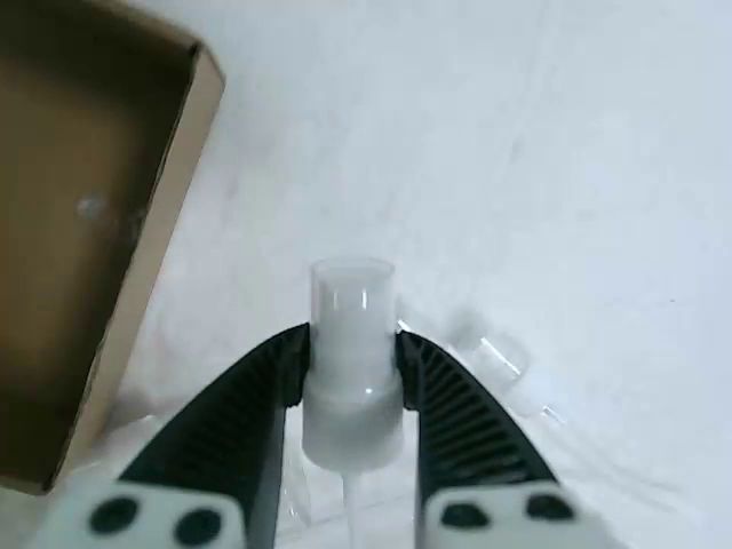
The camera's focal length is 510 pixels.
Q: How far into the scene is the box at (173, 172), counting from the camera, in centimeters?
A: It's 17.8 centimeters away.
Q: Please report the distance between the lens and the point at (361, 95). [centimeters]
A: I'd say 21.6 centimeters.
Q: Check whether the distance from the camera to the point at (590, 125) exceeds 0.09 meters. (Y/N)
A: Y
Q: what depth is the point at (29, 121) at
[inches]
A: Somewhere near 8.0 inches.
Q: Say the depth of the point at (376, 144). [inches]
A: Looks like 8.6 inches.
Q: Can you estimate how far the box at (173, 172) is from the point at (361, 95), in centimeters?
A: Somewhere around 8.4 centimeters.
